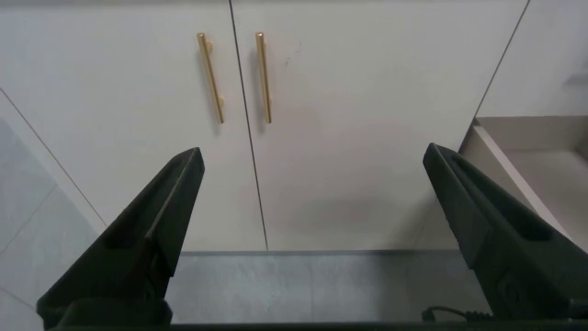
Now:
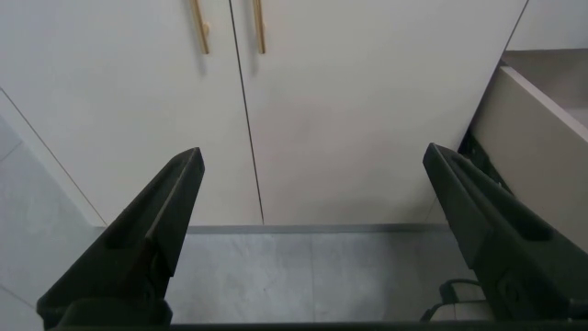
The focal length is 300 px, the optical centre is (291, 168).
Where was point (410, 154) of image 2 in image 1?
[398, 194]
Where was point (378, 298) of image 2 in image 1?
[371, 317]
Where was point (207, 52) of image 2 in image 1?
[222, 122]
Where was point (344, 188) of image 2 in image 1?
[340, 221]
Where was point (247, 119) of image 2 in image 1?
[254, 167]
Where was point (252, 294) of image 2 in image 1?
[257, 313]
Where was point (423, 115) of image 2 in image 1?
[408, 164]
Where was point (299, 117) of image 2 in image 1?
[299, 165]
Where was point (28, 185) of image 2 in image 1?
[61, 221]
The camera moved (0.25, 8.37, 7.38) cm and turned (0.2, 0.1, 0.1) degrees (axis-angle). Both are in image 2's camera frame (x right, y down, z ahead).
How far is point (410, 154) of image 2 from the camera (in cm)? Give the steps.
In image 1: (398, 194)
Lens distortion: small
With the camera's turn undone = (398, 194) rotated by (-0.2, -0.1, -0.1) degrees = (397, 195)
Disparity in y = 195 - 154 = 41 px
Pixels from centre = 195 - 168 = 27 px
Depth = (focal length * move down - pixels from centre * move ahead) / disparity = (300 * 8.37 - 27 * 7.38) / 41 = (2511 - 199.26) / 41 = 2311.74 / 41 = 56.4 cm
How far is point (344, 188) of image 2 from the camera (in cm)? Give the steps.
In image 1: (340, 221)
Lens distortion: small
With the camera's turn undone = (340, 221) rotated by (-0.2, -0.1, -0.1) degrees = (340, 222)
Disparity in y = 222 - 188 = 34 px
Pixels from centre = 222 - 168 = 54 px
Depth = (focal length * move down - pixels from centre * move ahead) / disparity = (300 * 8.37 - 54 * 7.38) / 34 = (2511 - 398.52) / 34 = 2112.48 / 34 = 62.1 cm
